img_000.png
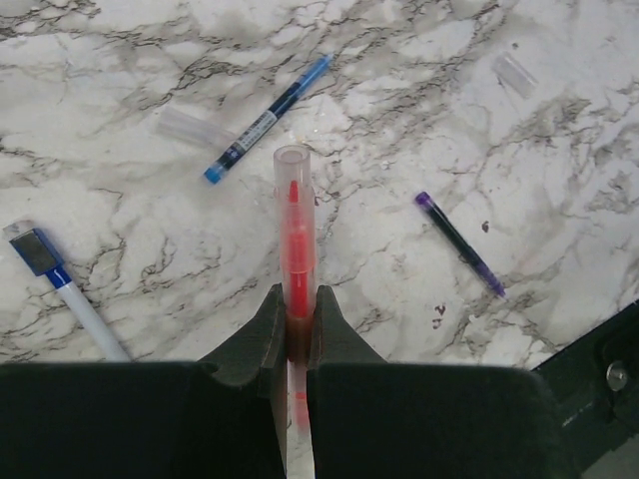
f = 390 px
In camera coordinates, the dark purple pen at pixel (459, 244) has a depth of 30.8 centimeters.
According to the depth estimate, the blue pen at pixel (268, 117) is 24.6 centimeters from the camera.
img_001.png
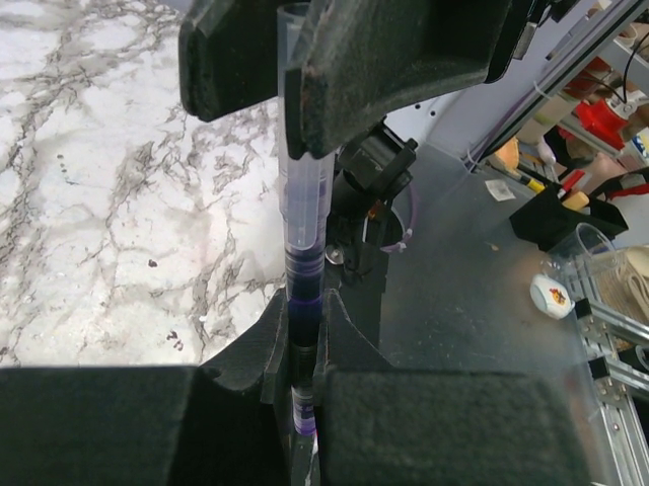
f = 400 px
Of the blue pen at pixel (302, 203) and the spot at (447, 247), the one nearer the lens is the blue pen at pixel (302, 203).
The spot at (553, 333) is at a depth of 63.1 centimeters.
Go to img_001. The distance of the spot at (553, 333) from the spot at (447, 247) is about 22.0 centimeters.
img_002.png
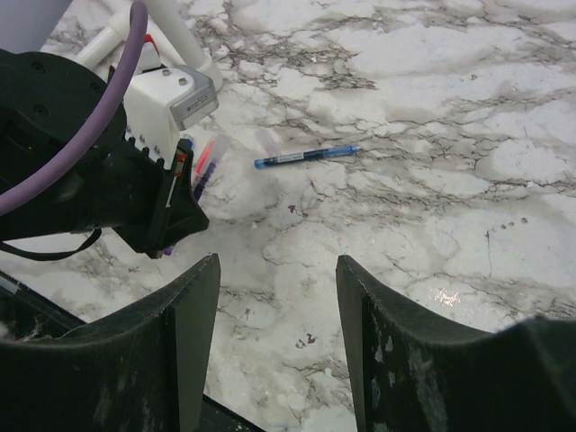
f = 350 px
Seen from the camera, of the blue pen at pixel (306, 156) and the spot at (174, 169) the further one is the blue pen at pixel (306, 156).
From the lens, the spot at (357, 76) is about 41.7 centimeters away.
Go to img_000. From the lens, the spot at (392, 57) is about 28.7 centimeters away.
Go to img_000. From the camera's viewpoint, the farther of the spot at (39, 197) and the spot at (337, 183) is the spot at (337, 183).
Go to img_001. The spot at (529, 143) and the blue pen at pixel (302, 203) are 109.0 centimeters apart.
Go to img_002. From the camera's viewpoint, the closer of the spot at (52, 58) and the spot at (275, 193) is the spot at (52, 58).
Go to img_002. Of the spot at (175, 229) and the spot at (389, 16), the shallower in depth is the spot at (175, 229).
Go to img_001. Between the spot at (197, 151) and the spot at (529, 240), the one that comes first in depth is the spot at (197, 151).
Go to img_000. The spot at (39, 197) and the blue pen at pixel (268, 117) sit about 13.7 centimeters from each other.
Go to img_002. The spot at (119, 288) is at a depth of 40.7 centimeters.
